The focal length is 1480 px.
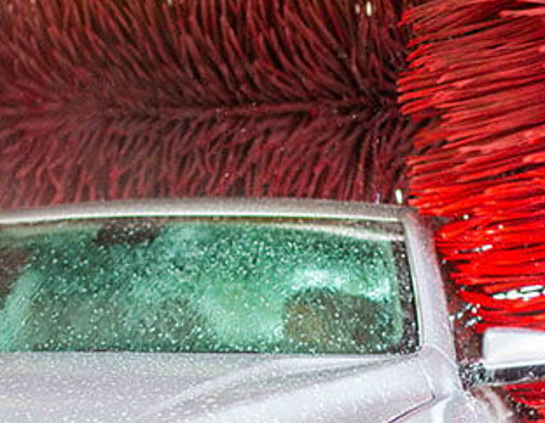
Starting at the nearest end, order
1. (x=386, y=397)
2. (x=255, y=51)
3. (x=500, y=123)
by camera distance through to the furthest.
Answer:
(x=386, y=397) → (x=500, y=123) → (x=255, y=51)

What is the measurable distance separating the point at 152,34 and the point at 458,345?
1298 millimetres

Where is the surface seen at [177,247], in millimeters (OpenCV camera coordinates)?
(-200, 75, 3098)

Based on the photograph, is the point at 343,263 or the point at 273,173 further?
the point at 273,173

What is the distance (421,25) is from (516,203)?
44 centimetres

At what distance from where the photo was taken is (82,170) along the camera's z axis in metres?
3.89

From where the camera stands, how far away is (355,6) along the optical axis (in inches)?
144

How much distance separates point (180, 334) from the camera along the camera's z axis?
278 centimetres

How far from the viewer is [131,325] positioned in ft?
9.28

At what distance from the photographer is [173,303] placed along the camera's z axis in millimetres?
2895

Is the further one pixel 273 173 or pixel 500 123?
pixel 273 173

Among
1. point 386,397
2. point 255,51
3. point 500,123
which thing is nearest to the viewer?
point 386,397

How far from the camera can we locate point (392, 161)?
3637mm

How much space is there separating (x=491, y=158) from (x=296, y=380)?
0.79m

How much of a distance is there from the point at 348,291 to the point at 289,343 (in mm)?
233

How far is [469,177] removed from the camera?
296 centimetres

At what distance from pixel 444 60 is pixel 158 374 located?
1.00 m

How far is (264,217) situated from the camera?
3183mm

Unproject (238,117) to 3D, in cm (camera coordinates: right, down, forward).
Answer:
(-9, -24, 374)

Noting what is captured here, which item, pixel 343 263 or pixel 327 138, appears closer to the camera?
pixel 343 263

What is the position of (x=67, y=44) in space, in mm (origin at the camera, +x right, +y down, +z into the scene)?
(-529, -430, 3802)

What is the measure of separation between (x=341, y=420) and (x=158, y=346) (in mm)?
630

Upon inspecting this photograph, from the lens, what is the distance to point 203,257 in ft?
9.99
